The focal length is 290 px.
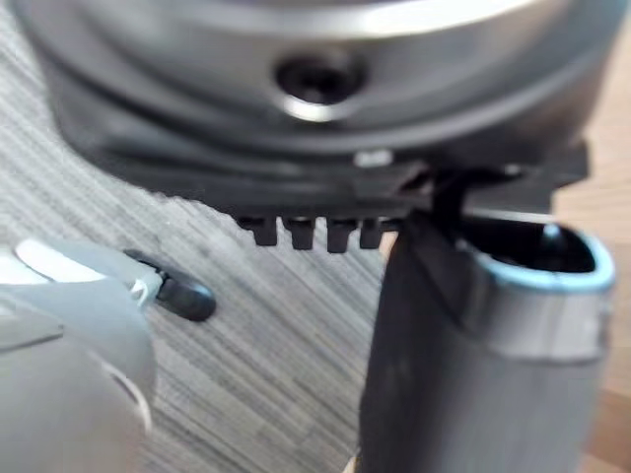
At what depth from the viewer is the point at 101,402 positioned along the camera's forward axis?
0.373 feet

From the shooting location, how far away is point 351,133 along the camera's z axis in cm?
4.4

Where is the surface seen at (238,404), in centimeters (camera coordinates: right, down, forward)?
(-18.0, 29.0, 57.4)

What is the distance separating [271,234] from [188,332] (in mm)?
519

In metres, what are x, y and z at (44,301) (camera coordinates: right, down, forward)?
(-0.128, 0.019, 0.129)

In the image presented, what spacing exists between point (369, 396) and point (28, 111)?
0.71m

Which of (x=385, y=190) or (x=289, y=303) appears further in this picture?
(x=289, y=303)

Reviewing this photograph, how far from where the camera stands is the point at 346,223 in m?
0.09

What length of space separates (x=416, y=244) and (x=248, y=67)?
0.146 feet

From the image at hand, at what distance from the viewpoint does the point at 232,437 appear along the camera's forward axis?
56.7 cm

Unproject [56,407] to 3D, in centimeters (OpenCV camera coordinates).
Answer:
(-8.9, 4.9, 9.4)

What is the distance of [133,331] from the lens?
17.2 centimetres

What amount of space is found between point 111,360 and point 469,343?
153 mm

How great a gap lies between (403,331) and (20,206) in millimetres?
666

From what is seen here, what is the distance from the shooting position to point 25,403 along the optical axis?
8.4 cm

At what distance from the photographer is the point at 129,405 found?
5.24 inches

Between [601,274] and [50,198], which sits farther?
[50,198]

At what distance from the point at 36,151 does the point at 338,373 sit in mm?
696

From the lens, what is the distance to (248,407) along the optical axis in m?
0.58

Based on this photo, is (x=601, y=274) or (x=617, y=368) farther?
(x=617, y=368)

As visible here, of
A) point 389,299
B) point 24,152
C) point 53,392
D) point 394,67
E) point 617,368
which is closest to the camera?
point 394,67

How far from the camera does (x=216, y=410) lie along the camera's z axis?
1.837 ft

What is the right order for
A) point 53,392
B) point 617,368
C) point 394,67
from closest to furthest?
1. point 394,67
2. point 53,392
3. point 617,368
